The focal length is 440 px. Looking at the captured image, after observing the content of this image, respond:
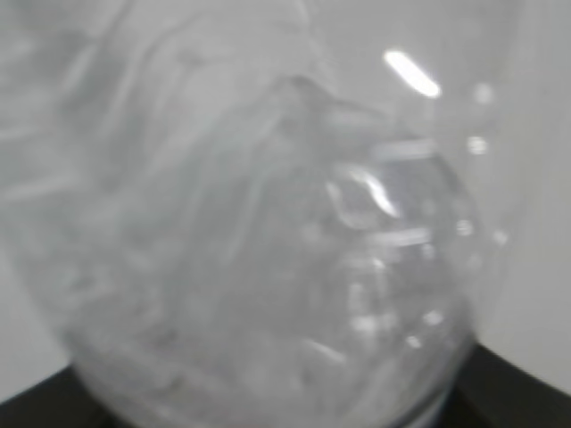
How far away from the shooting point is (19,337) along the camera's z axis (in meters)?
0.250

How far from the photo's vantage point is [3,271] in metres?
0.250

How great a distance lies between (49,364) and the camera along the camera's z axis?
264mm

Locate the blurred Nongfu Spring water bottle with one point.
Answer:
(268, 232)
